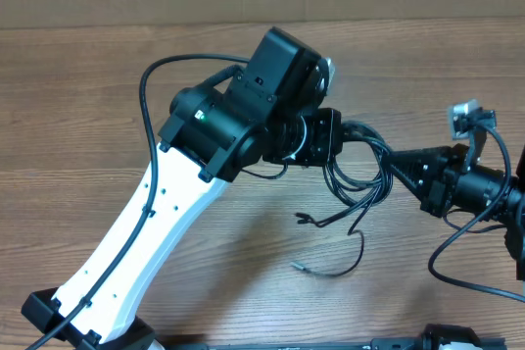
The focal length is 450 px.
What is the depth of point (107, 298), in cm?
38.5
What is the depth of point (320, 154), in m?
0.513
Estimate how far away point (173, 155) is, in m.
0.386
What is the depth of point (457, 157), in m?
0.543
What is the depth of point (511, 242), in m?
0.459
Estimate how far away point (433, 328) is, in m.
0.702
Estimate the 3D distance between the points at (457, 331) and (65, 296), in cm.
58.3
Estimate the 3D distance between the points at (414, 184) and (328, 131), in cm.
15.5
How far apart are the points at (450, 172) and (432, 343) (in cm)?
33.1
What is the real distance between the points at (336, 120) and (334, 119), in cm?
0.4
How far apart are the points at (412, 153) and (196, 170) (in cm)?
32.3
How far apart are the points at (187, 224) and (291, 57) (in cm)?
18.0
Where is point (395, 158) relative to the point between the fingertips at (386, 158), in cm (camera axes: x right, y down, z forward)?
0.7, 0.1, -1.6
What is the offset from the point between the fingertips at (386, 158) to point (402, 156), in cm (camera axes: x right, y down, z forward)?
1.4, -0.2, -2.5
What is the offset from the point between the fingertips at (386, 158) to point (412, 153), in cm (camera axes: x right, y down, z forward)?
2.8, -0.5, -2.4
